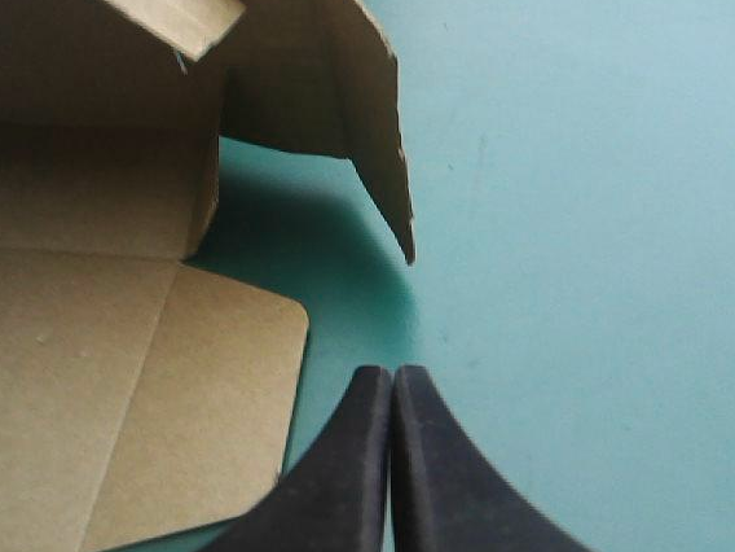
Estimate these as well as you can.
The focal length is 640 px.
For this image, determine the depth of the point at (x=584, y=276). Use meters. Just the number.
0.407
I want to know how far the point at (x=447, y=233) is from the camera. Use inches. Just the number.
17.0
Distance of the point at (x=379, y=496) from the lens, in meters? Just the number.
0.083
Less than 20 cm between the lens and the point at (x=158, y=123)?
No
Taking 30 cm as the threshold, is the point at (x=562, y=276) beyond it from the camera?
Yes
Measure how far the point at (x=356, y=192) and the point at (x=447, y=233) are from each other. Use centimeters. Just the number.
7.3
